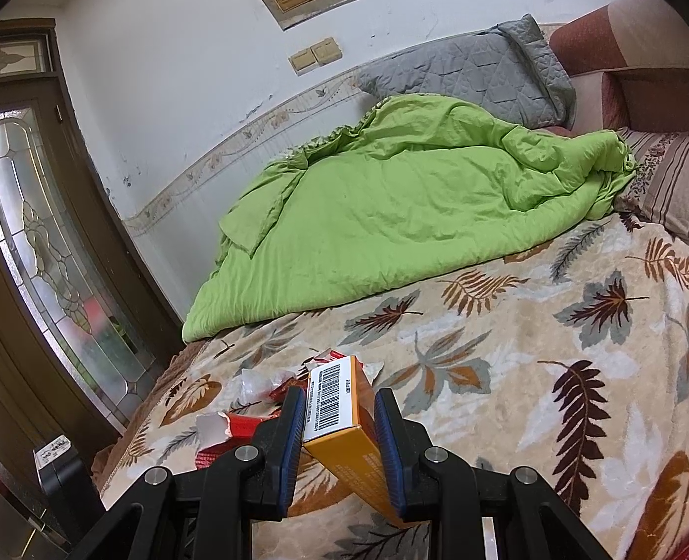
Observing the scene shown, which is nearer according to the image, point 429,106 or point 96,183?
point 429,106

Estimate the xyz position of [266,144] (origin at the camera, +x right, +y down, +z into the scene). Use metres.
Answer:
(-0.274, -0.494, 0.991)

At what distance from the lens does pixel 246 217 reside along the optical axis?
2.713 feet

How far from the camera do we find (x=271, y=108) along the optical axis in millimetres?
939

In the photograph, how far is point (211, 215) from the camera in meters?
1.124

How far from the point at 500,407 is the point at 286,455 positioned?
263 mm

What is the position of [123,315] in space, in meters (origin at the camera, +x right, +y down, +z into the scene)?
(-0.877, 0.115, 0.969)

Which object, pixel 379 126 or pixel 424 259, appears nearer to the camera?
pixel 424 259

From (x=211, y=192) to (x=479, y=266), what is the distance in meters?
0.996

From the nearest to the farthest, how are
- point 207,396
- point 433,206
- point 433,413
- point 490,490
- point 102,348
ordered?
1. point 490,490
2. point 433,413
3. point 207,396
4. point 433,206
5. point 102,348

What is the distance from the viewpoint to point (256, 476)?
0.066 meters

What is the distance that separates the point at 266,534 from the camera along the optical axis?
0.706 ft

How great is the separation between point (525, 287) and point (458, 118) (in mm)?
500

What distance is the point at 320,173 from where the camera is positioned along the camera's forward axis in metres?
0.804

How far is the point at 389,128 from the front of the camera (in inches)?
31.11

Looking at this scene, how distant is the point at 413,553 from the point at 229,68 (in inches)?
52.80

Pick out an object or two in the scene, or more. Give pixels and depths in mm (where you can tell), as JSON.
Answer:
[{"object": "orange medicine box", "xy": [338, 410], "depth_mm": 99}, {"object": "dark glass-panelled door", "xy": [22, 272]}]

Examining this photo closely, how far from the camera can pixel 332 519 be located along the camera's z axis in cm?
21.4
